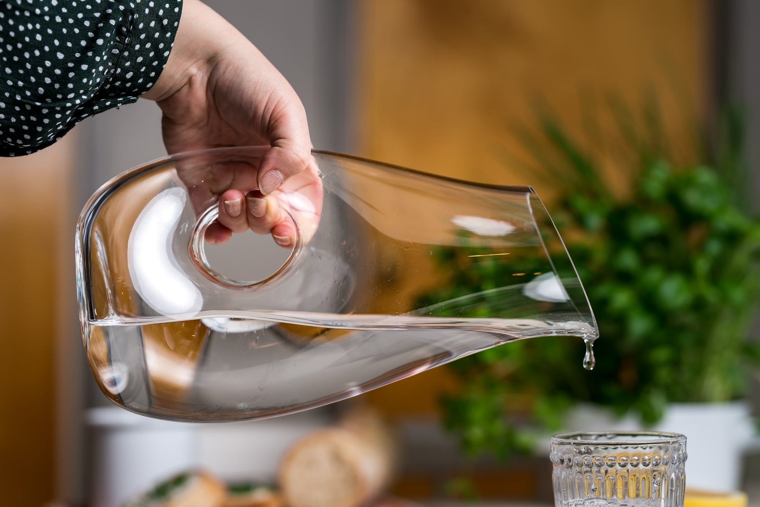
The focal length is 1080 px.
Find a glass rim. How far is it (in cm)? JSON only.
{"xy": [617, 438], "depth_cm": 65.4}
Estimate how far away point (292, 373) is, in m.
0.670
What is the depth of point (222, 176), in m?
0.699
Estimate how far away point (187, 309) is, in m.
0.662
